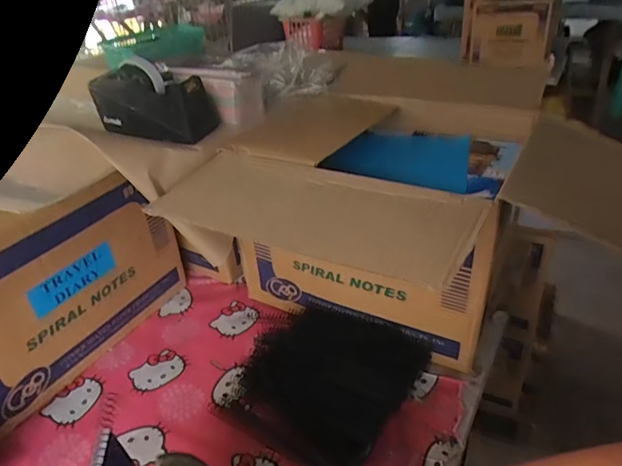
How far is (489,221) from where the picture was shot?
541mm

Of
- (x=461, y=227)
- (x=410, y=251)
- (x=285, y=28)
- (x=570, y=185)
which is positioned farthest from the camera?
(x=285, y=28)

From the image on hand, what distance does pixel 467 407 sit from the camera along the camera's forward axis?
0.634 metres

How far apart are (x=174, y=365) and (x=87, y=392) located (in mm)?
131

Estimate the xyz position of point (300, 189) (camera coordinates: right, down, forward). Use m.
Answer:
(-0.014, -0.058, 0.611)

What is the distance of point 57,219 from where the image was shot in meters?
0.612

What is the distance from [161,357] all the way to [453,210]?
51.4 centimetres

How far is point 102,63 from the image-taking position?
32.61 inches

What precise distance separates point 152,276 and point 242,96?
34.9 cm

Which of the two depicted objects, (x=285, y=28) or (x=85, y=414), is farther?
(x=285, y=28)

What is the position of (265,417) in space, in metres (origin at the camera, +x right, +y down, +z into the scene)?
(-0.063, 0.255, 0.634)

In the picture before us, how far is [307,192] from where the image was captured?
0.610m

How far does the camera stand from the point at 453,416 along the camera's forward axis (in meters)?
0.628

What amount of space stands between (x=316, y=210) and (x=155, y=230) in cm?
31.2

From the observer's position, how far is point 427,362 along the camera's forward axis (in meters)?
0.692

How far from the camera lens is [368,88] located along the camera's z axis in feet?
3.496

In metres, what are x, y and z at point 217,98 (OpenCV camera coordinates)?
(-0.154, -0.222, 0.757)

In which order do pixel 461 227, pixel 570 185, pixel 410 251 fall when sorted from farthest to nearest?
pixel 570 185, pixel 410 251, pixel 461 227

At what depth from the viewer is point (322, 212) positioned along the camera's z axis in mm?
622

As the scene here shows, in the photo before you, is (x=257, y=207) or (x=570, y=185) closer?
(x=257, y=207)

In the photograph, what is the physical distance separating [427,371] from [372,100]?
49.8 cm

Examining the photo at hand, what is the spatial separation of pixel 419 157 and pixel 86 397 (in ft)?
2.122

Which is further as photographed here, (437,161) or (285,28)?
(285,28)
